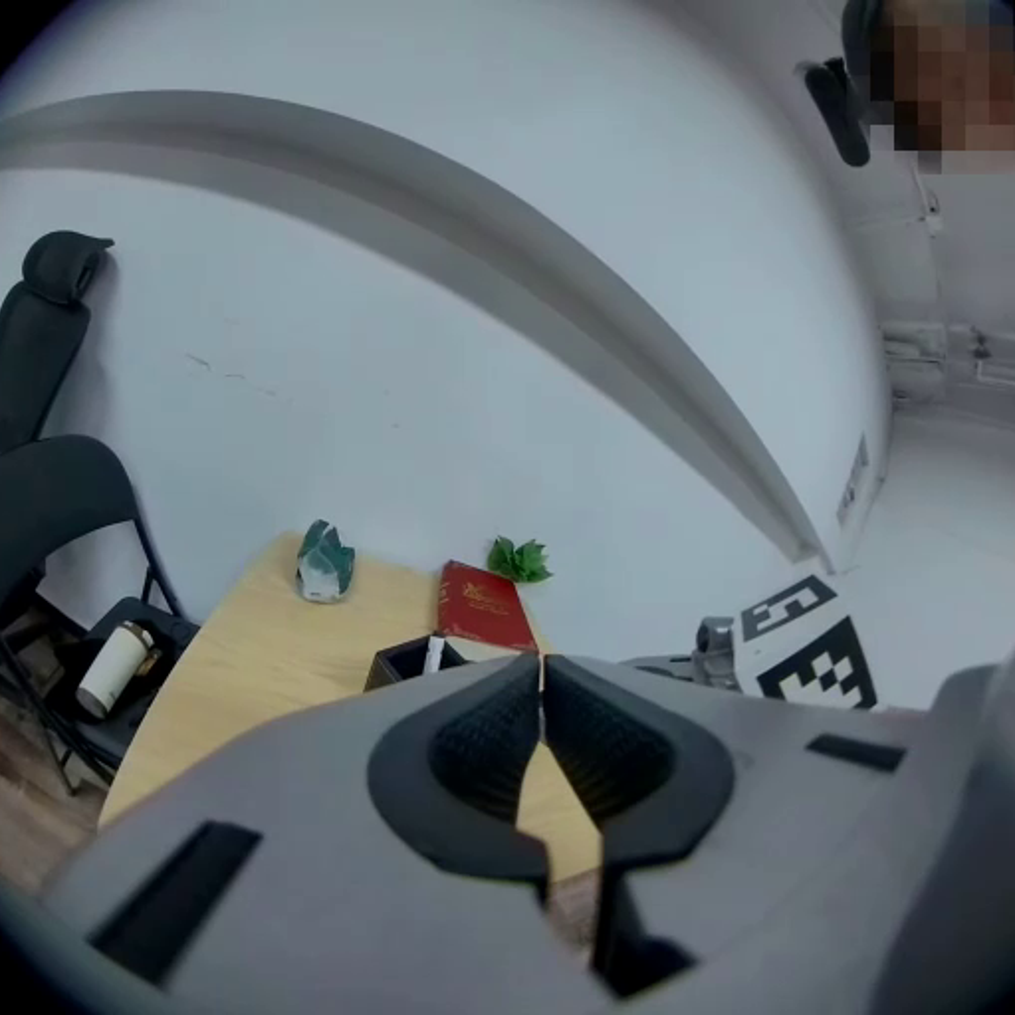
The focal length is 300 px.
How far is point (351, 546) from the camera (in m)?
0.604
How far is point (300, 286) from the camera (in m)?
0.407
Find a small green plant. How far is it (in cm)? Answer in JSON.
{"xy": [512, 562], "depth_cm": 74.1}
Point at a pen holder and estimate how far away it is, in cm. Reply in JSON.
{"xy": [389, 661], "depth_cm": 27.0}
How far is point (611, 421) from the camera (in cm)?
76.3
